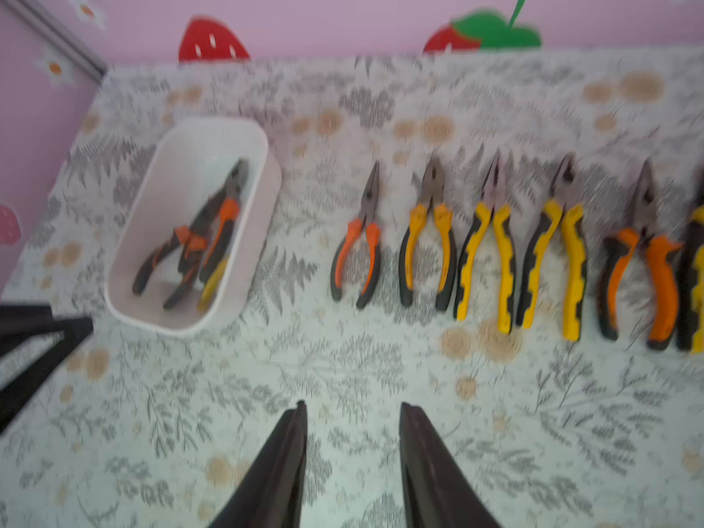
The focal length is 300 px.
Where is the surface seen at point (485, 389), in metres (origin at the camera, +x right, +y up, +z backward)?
(0.127, -0.111, -0.287)

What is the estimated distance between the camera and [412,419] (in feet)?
0.295

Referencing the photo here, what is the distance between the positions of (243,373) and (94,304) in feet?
0.881

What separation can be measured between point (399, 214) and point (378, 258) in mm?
61

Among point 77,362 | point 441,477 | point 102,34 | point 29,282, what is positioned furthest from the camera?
point 102,34

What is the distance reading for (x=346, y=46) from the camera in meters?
0.444

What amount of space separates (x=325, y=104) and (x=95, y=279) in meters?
0.422

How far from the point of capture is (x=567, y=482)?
0.254 metres

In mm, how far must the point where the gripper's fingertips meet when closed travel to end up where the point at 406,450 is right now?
18

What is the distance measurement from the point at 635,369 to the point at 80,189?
2.585 feet

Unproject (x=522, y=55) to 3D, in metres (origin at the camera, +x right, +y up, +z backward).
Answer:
(0.217, 0.248, -0.373)

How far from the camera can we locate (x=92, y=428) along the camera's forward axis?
0.375 metres

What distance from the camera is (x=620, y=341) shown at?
27.1 cm

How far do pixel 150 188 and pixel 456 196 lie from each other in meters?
0.383

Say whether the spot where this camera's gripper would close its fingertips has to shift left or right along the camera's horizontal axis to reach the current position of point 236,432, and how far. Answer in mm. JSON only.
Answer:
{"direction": "left", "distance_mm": 128}

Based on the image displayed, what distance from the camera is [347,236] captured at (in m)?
0.344

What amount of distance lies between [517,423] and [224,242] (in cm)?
37.1

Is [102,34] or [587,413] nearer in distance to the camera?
[587,413]

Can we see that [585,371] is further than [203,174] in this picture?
No

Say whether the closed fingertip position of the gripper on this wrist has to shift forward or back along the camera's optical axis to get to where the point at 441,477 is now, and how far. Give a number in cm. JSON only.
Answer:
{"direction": "back", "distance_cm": 2.9}

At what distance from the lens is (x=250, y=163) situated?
1.384ft

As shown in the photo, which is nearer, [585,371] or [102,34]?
[585,371]

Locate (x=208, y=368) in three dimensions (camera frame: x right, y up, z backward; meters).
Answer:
(-0.175, -0.118, -0.360)

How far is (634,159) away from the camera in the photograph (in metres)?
0.309

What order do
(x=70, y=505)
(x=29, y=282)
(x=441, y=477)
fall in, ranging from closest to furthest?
(x=441, y=477)
(x=70, y=505)
(x=29, y=282)

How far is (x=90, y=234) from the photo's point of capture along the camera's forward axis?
1.544ft

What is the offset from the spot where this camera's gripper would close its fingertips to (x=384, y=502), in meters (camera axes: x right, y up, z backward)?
(0.031, -0.159, -0.185)
